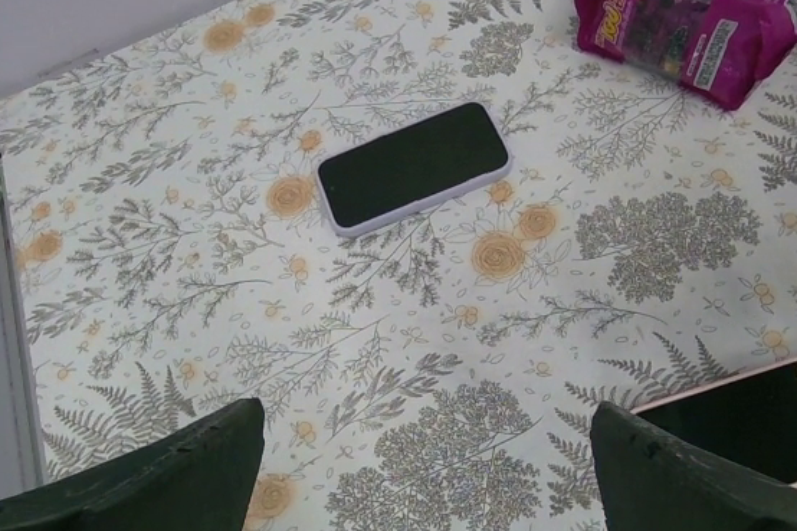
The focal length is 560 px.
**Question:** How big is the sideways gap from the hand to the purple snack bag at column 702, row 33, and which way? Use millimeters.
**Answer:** Roughly 196 mm right.

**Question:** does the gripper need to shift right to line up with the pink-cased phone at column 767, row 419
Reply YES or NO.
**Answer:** YES

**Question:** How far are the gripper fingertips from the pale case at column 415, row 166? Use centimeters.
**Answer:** It's 33.7 cm.

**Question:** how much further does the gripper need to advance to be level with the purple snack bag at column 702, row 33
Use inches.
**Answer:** 13.7 in forward.

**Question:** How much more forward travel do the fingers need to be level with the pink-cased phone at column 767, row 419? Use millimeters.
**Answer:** It's 110 mm.

